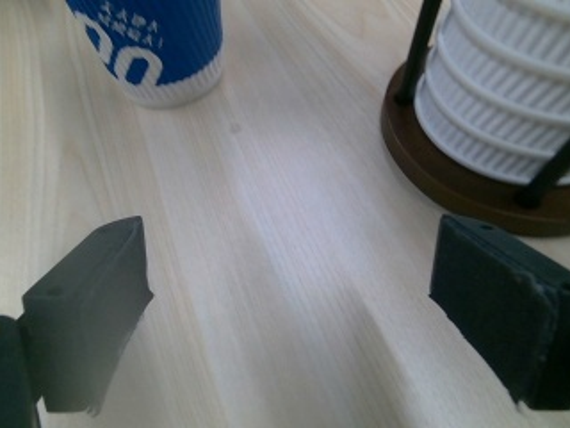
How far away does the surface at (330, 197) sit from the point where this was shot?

16cm

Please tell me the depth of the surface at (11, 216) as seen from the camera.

16cm

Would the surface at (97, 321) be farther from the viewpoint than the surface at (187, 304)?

no

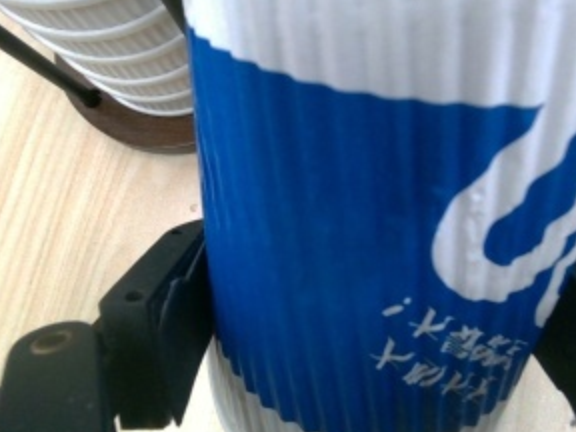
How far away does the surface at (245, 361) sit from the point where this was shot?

8cm

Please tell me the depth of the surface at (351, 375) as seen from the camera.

7cm

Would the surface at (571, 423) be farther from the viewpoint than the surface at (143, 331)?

yes

